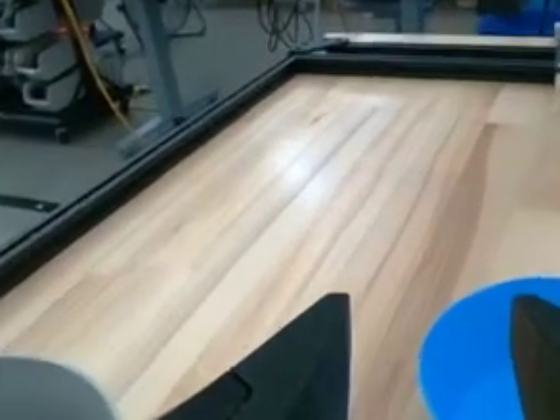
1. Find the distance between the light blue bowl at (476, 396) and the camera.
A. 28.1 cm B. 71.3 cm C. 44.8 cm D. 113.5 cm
A
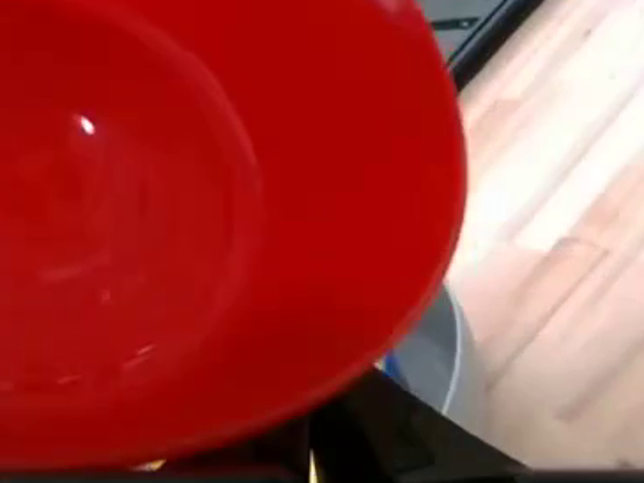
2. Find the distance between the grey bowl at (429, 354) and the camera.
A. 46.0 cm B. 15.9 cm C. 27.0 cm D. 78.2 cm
C
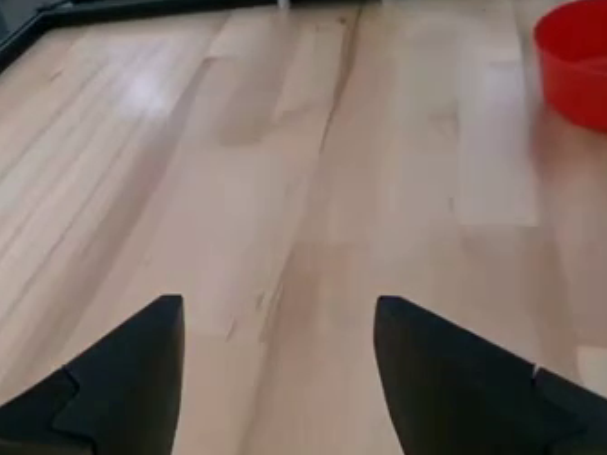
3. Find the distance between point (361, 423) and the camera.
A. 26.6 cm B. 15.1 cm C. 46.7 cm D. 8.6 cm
A
